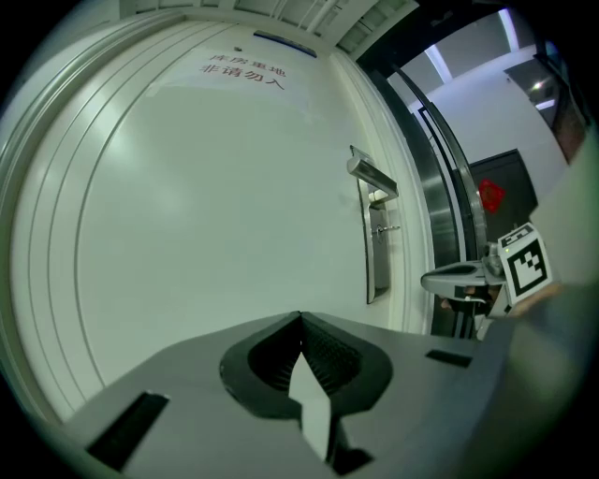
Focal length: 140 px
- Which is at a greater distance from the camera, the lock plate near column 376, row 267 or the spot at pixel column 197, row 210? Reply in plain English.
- Farther: the lock plate near column 376, row 267
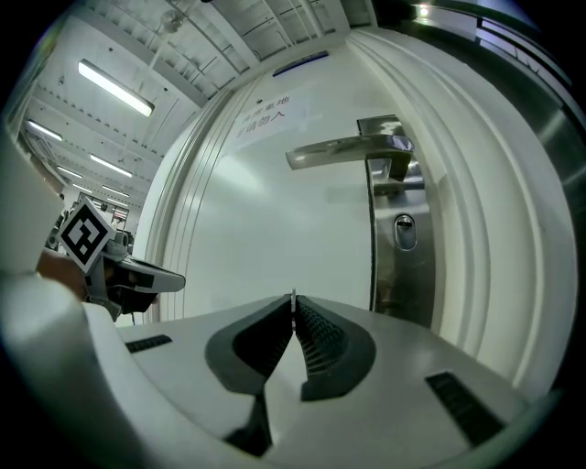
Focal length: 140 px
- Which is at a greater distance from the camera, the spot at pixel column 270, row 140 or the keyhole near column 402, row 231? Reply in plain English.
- Farther: the spot at pixel column 270, row 140
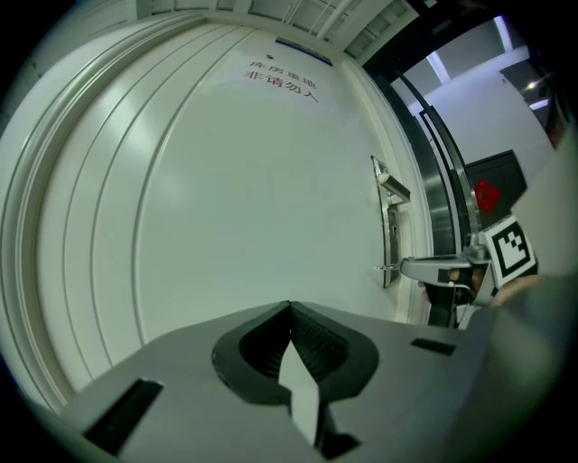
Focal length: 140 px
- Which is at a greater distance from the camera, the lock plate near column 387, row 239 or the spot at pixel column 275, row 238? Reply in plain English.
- Farther: the lock plate near column 387, row 239
